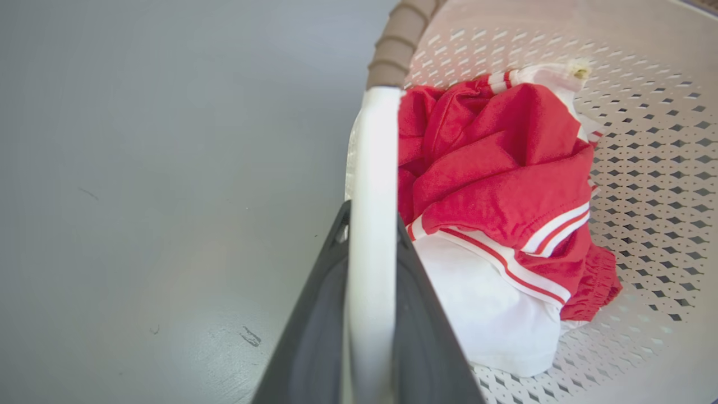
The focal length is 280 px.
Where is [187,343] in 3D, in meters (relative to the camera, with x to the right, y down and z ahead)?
(-0.151, 0.134, 0.235)

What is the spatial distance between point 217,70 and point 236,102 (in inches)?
1.32

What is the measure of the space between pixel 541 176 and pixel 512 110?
0.043m

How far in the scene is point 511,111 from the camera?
164 millimetres

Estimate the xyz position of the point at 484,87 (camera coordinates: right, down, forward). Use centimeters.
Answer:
(8.4, -6.9, 17.8)

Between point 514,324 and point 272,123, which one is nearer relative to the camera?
point 514,324

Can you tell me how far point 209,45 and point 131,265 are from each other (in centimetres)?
21.0

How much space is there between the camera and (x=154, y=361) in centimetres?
22.8

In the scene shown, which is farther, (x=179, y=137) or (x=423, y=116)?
(x=179, y=137)

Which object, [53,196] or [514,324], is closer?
[514,324]

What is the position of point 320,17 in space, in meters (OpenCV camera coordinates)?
(-0.039, -0.183, 0.282)

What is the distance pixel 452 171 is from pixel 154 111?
0.254 meters

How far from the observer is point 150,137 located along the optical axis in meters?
0.235

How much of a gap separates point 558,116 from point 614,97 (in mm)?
89

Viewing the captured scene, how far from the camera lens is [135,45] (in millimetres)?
230

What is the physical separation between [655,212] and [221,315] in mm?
370

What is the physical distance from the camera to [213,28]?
0.250 metres

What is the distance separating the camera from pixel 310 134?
10.87 inches

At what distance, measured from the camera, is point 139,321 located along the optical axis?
227 mm

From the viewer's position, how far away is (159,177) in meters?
0.237

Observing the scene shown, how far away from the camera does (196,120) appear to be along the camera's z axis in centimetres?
24.7
